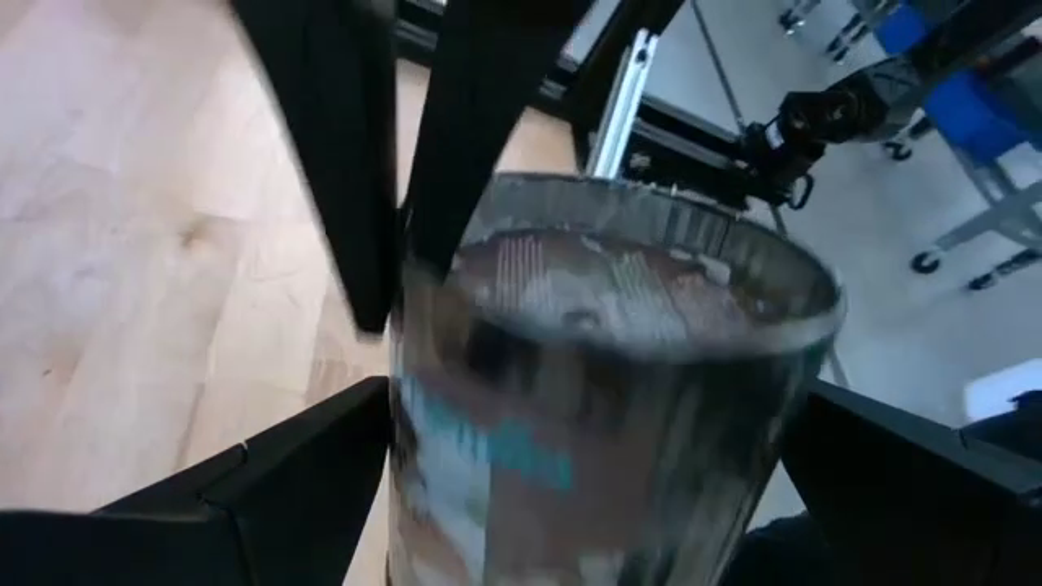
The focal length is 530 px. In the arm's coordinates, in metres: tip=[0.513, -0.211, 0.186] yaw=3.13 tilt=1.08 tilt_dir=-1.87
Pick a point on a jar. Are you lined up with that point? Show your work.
Jar: at (603, 406)
Going straight down, the gripper lands at: (360, 560)
Gap right in the image ≈ -0.020 m, ignoring height (the point only appears right of the landing spot because of the viewpoint)
Gap up in the image ≈ -0.024 m, ignoring height (the point only appears above the landing spot because of the viewpoint)
Image right, in the arm's axes = (cos(yaw), sin(yaw)) = (cos(3.13), sin(3.13)) = (-1.000, 0.012)
Image up, in the arm's axes = (-sin(yaw), cos(yaw)) = (-0.012, -1.000)
Move = gap right · image right + gap up · image up = -0.020 · (-1.000, 0.012) + (-0.024) · (-0.012, -1.000) = (0.020, 0.024) m
Target = tip + move = (0.513, -0.211) + (0.020, 0.024) = (0.533, -0.187) m
Length of the move = √(0.020² + 0.024²) = 0.031 m
Lined up (within 0.02 m)? 0.031 ≥ 0.02, so no
